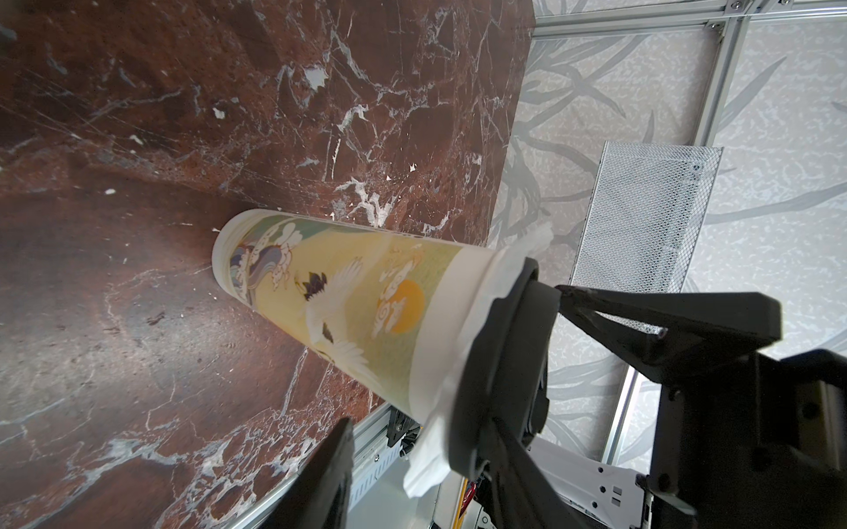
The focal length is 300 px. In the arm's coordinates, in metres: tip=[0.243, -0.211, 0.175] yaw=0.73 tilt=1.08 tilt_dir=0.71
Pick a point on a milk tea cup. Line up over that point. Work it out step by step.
Milk tea cup: pixel (344, 293)
Spot straight below the gripper: (421, 431)
Error right in the picture: about 0.024 m, after correcting for the viewing angle (in raw pixels, the point is left of the landing spot)
Error up in the picture: about 0.020 m
Picture right, in the arm's axes = (cos(yaw), sin(yaw)) = (cos(0.73), sin(0.73)) = (0.745, 0.667)
Picture up, in the arm's axes = (-sin(yaw), cos(yaw)) = (-0.667, 0.745)
Move = error right * picture right + error up * picture up = 0.024 * (0.745, 0.667) + 0.020 * (-0.667, 0.745) = (0.005, 0.031) m
New position = tip + move = (0.243, -0.211) + (0.005, 0.031) = (0.248, -0.180) m
Length of the move = sqrt(0.005^2 + 0.031^2) = 0.031 m
Lined up before the move (within 0.02 m)? 0.031 >= 0.02, so no
